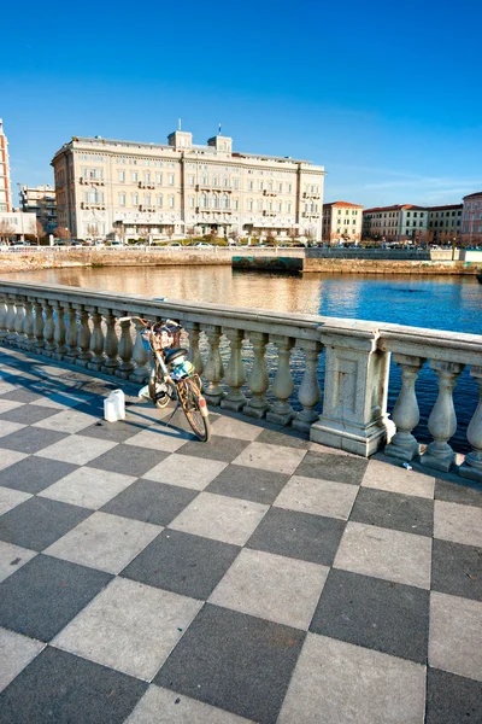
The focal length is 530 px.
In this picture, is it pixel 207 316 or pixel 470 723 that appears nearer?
pixel 470 723

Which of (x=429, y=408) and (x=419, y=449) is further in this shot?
(x=429, y=408)

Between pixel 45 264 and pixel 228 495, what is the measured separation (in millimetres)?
64513

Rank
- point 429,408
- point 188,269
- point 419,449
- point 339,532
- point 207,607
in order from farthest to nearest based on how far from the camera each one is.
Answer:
1. point 188,269
2. point 429,408
3. point 419,449
4. point 339,532
5. point 207,607

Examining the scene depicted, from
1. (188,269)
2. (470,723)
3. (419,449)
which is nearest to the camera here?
(470,723)

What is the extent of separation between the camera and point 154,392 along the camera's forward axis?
549 cm

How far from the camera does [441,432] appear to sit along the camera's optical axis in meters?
4.23

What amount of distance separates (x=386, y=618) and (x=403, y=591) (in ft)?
0.80

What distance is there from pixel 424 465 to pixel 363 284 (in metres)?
57.0

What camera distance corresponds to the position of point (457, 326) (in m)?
30.8

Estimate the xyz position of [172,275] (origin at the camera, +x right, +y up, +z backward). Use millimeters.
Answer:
(-7736, 9790, -59938)

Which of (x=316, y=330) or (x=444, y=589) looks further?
(x=316, y=330)

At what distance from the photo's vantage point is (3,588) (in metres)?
2.81

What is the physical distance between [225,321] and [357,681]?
12.2 feet

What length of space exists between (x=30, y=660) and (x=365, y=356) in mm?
3134

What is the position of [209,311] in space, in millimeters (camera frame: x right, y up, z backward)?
(-336, 526, -5543)

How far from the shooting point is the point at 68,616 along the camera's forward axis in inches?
103

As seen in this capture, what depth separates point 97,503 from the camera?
371cm

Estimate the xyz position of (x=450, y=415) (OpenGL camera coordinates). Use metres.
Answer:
(1.66, -0.43, -4.18)

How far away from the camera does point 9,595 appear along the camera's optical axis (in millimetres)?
2752

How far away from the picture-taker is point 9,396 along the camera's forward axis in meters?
6.22

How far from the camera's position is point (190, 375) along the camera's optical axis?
16.2 ft

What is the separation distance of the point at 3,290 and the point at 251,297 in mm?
32497
